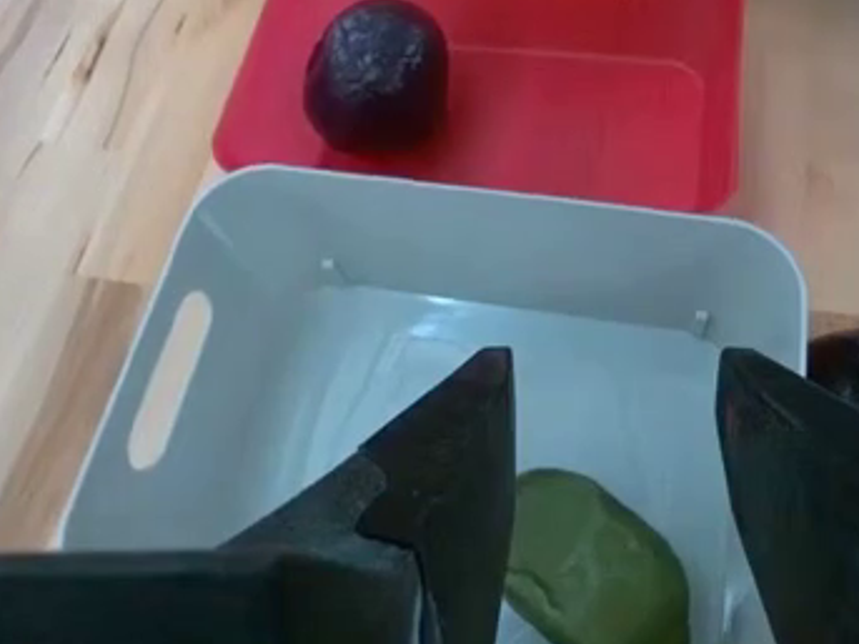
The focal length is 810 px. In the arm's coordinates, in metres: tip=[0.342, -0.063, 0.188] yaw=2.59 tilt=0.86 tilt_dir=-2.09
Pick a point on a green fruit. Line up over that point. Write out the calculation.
Green fruit: at (597, 582)
Spot straight below the gripper: (595, 557)
Offset right in the image ~ 0.001 m
Offset up in the image ~ -0.007 m
Image right, in the arm's axes = (cos(yaw), sin(yaw)) = (cos(2.59), sin(2.59)) = (-0.852, 0.524)
Image up, in the arm's axes = (-sin(yaw), cos(yaw)) = (-0.524, -0.852)
Move = offset right * image right + offset up * image up = 0.001 * (-0.852, 0.524) + (-0.007) * (-0.524, -0.852) = (0.003, 0.006) m
Goal = tip + move = (0.342, -0.063) + (0.003, 0.006) = (0.345, -0.057) m
Distance to move = sqrt(0.003**2 + 0.006**2) = 0.007 m
Lined up before moving (within 0.02 m)? 0.007 < 0.02, so yes
